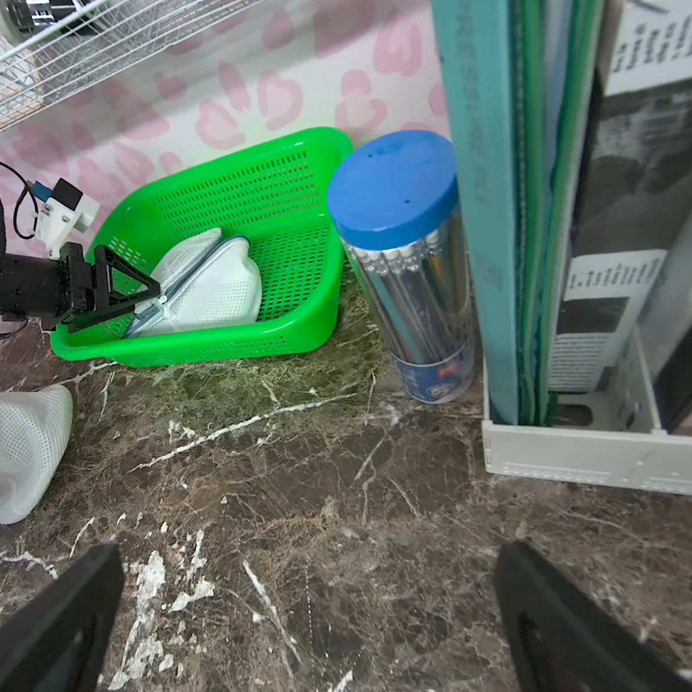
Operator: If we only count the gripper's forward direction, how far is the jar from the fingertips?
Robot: about 142 mm
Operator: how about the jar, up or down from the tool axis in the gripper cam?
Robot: up
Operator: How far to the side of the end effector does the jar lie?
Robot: right by 55 mm
